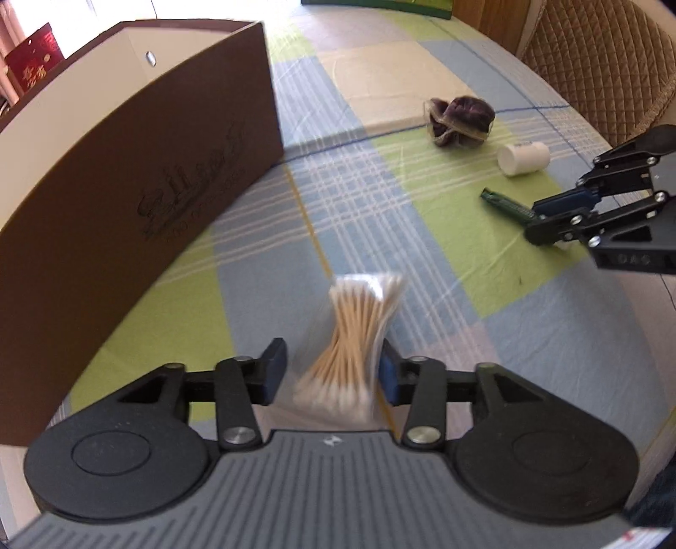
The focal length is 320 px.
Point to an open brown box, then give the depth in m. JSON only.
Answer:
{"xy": [148, 190], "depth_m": 0.153}

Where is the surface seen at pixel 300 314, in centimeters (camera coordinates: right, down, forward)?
(-1.9, 2.7, 18.7)

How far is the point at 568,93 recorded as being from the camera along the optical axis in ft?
1.806

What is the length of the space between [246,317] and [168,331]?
0.183 ft

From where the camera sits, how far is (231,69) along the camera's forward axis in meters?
0.147

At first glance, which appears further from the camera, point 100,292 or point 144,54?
point 144,54

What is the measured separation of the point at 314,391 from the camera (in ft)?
0.465

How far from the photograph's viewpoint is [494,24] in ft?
1.955

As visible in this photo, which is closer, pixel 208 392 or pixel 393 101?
pixel 208 392

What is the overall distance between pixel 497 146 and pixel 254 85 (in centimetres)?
21.8

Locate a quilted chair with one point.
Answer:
[600,63]

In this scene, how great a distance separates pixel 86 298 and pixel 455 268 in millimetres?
235

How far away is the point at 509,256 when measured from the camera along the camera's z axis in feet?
0.649

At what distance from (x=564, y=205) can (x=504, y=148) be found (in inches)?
2.89

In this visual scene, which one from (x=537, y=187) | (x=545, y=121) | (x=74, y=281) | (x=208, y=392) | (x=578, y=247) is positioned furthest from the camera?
(x=545, y=121)

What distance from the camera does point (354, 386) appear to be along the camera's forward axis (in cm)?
13.5

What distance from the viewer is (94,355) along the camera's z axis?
173 millimetres

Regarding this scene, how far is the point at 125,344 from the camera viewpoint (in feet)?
0.588

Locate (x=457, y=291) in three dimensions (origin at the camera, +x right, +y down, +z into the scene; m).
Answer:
(0.079, 0.014, 0.188)
